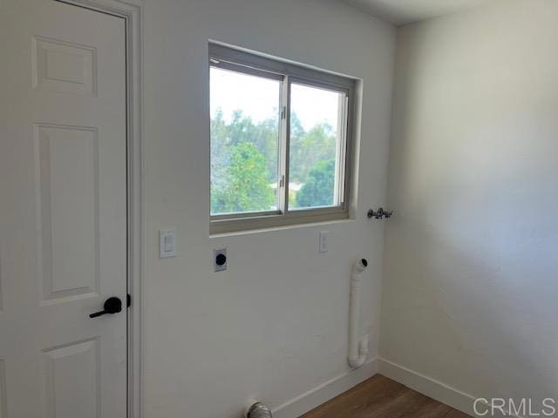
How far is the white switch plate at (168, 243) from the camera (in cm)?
173.8
